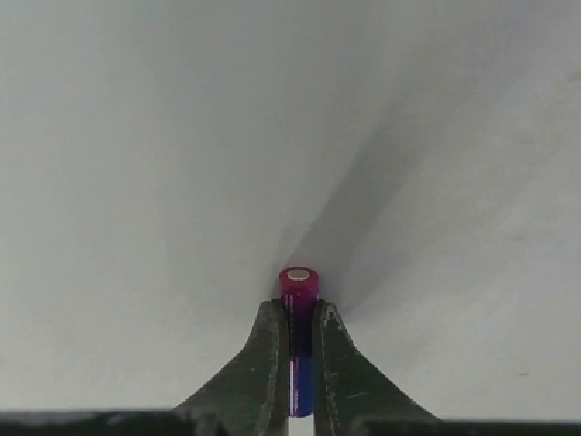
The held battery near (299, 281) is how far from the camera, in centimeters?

Roughly 13.9 centimetres.

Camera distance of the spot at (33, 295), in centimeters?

Roughly 15.5 centimetres.

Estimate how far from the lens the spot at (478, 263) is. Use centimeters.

Roughly 14.0 centimetres.

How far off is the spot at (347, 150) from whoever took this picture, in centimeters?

Roughly 13.3 centimetres.

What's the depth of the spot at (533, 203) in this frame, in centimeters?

Roughly 13.4 centimetres.

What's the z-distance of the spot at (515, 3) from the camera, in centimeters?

Roughly 11.9 centimetres.

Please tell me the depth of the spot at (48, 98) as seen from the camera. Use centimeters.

Roughly 13.5 centimetres.

